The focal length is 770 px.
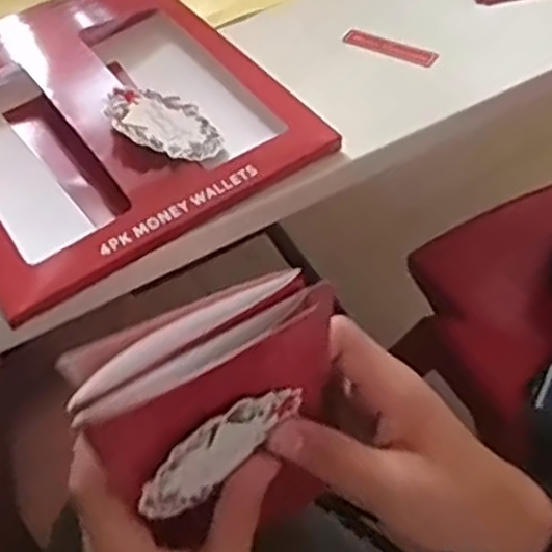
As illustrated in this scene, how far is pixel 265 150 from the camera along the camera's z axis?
0.405 metres

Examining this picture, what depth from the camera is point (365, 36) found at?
0.485 metres

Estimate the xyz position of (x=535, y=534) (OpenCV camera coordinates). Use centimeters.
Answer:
(10.1, 9.9, 33.0)

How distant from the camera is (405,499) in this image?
315 mm

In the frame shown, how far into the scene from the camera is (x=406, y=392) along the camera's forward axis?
32.4 centimetres

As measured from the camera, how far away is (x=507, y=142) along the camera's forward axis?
4.170 feet

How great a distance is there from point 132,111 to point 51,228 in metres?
0.078

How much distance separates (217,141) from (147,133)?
48 mm

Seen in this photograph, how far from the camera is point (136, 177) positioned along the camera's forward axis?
0.398 m

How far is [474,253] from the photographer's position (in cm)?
74.1

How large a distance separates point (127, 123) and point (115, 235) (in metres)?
0.064

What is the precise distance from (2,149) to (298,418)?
0.239 meters

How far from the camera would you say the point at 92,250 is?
0.366m

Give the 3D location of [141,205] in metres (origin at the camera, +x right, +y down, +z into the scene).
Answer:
(-0.068, -0.036, 0.381)

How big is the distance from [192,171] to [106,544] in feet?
0.594

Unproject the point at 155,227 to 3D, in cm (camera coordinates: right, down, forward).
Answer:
(-6.0, -2.5, 37.5)

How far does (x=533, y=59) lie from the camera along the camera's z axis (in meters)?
0.513

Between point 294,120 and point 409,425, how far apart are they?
0.181 meters
